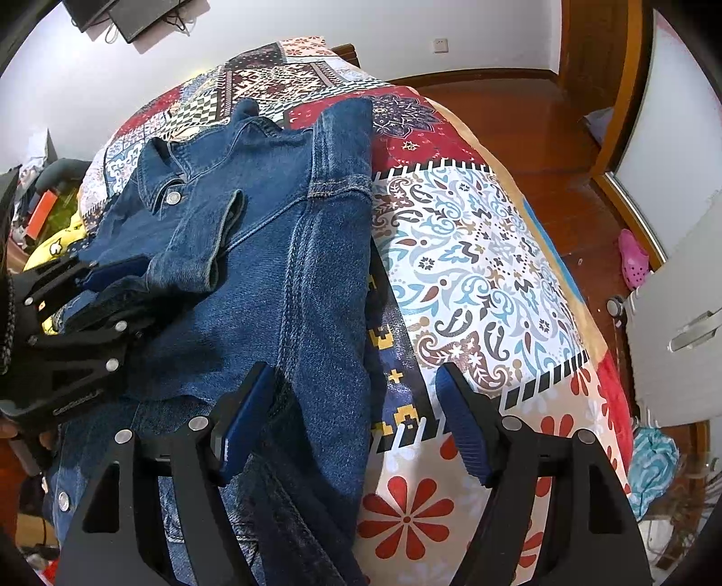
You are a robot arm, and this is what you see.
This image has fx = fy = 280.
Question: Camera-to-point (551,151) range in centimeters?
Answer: ~79.7 centimetres.

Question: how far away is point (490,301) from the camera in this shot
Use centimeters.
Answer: ~12.4 centimetres.

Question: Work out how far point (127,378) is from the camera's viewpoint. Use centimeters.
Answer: ~12.0 centimetres.

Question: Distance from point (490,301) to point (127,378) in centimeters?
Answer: ~20.7 centimetres.

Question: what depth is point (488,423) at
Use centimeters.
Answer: ~7.1 centimetres.

